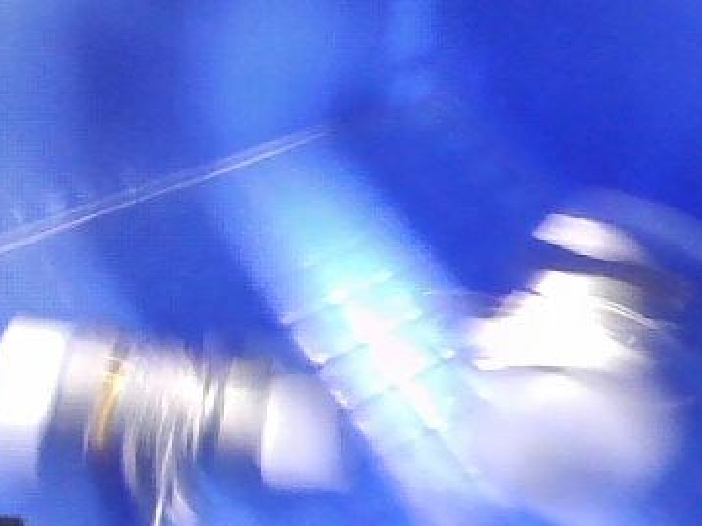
**What is the distance between the camera and the spot at (38, 18)? I need it in m.**
Somewhere near 0.309 m.

**Is the spot at (178, 73) in excess of 0.5 m from the lens?**
no

**Where along the depth axis is the blue plastic box at (697, 110), counting from the camera? I need it in m.**
Roughly 0.318 m.

